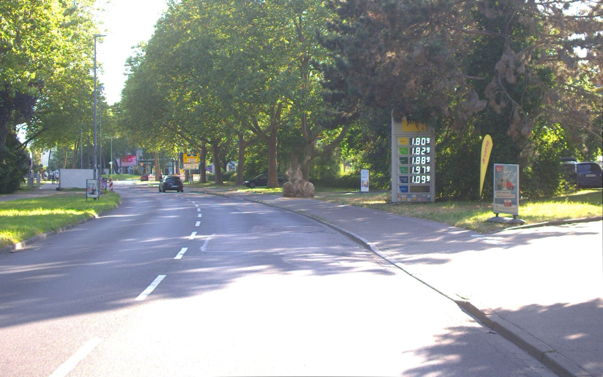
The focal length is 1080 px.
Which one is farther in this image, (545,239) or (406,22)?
(406,22)

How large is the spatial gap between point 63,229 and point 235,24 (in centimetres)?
4945

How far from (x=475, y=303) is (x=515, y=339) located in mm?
2285

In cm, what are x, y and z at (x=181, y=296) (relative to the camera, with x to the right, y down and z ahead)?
(-145, 136, 1321)

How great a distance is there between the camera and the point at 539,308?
460 inches

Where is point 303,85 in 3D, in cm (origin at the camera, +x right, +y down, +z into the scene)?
(26, -666, 7301)

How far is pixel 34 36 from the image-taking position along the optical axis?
46.1 meters

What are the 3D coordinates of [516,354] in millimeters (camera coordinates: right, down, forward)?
(1868, 1447, 9257)

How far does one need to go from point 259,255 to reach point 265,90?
5934 cm

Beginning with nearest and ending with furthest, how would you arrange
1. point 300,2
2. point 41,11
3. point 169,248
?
point 169,248
point 41,11
point 300,2

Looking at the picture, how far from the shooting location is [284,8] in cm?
7495

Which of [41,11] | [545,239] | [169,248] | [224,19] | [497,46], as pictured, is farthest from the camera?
[224,19]

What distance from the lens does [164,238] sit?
81.6 ft

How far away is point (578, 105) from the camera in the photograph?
36332mm

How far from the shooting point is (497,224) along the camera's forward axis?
27.0 meters

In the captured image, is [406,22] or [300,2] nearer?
[406,22]

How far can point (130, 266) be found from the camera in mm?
17644

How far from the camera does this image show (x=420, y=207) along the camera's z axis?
38.6 meters

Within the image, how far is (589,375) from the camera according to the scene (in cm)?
801

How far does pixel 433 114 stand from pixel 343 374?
116 ft

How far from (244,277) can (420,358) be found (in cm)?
704

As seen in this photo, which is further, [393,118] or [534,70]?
[393,118]

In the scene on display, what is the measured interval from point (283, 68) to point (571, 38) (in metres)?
38.5
